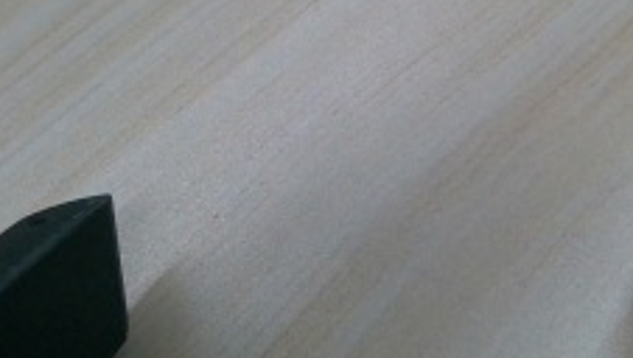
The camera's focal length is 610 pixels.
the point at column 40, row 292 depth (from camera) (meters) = 0.069
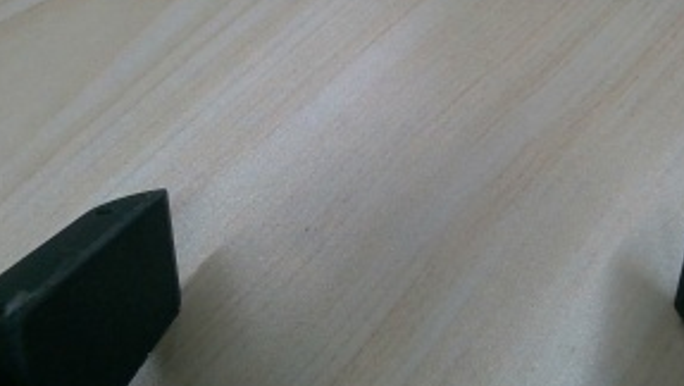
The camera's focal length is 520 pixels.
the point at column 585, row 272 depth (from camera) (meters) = 0.099
